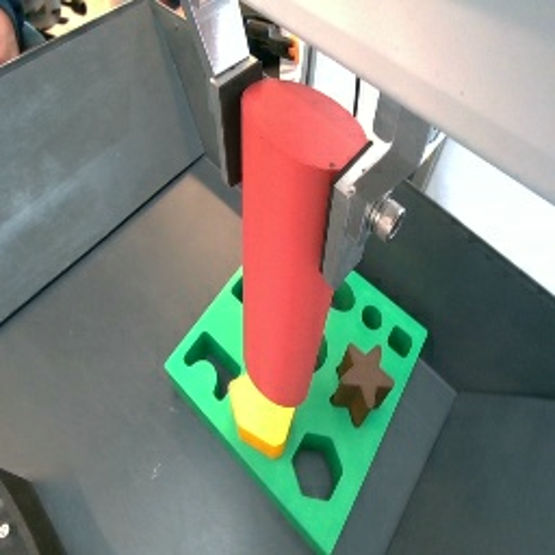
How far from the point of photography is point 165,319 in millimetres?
471

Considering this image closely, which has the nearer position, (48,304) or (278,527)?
(278,527)

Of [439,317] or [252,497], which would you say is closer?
[252,497]

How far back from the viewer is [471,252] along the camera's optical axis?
37.3 centimetres

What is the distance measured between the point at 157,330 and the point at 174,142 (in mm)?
256

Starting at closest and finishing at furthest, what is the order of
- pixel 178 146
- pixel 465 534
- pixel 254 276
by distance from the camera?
pixel 254 276
pixel 465 534
pixel 178 146

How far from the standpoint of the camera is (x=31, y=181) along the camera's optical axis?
0.47 meters

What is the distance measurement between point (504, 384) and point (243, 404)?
0.31 m

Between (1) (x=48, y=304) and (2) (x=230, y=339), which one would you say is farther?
(1) (x=48, y=304)

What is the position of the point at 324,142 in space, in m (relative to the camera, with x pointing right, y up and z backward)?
(0.020, 0.039, -0.129)

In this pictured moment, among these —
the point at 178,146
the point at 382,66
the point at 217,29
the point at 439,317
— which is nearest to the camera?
the point at 382,66

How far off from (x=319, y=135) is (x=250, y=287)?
70 millimetres

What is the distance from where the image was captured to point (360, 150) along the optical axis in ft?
0.42

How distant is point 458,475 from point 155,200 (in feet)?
1.68

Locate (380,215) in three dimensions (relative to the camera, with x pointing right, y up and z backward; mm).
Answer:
(36, 15, -110)

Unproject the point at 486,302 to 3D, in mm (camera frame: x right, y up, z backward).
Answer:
(243, -21, -379)

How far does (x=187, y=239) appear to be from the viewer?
1.739 feet

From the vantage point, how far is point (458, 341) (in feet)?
1.36

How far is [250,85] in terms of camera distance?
144mm

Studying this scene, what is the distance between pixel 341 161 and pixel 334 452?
300 mm

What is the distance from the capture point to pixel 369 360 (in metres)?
0.35

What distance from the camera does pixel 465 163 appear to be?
438 millimetres

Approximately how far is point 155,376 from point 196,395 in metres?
0.09
